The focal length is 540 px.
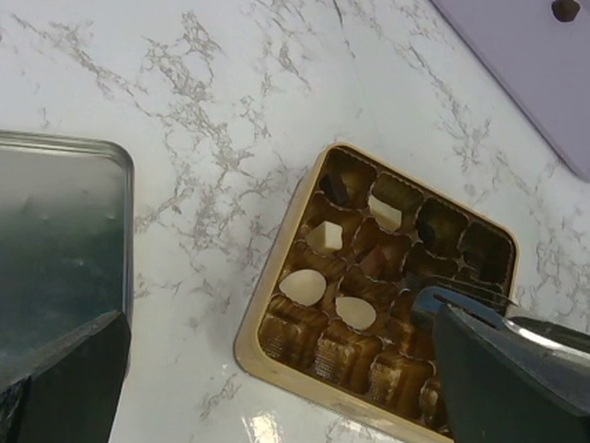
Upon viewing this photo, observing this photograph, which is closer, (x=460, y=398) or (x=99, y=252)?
(x=460, y=398)

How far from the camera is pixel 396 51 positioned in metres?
0.556

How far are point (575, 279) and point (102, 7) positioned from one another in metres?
0.500

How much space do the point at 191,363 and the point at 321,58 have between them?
12.14 inches

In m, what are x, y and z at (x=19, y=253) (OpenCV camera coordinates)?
(-0.187, 0.022, 0.359)

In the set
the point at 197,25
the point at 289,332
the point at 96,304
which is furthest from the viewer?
the point at 197,25

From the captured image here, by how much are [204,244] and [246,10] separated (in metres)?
0.236

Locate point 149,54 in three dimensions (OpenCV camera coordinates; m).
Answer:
(-0.122, -0.139, 0.456)

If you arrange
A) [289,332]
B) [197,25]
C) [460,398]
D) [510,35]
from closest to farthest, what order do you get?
[460,398], [289,332], [197,25], [510,35]

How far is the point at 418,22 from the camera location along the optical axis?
1.915 feet

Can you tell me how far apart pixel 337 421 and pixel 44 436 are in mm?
326

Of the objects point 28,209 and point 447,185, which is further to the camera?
point 447,185

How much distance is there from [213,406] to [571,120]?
19.55 inches

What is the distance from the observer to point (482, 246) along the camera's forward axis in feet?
1.487

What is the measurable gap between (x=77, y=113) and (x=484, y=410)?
387 mm

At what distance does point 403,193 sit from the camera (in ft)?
1.428

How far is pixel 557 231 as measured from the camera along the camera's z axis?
54.1cm

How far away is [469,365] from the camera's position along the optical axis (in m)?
0.120

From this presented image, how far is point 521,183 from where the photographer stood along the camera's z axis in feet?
1.799

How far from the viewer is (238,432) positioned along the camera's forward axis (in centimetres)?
36.5

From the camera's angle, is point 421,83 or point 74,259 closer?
point 74,259

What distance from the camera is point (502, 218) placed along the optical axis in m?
0.522

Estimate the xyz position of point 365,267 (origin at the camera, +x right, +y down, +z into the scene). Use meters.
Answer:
(0.053, 0.036, 0.413)
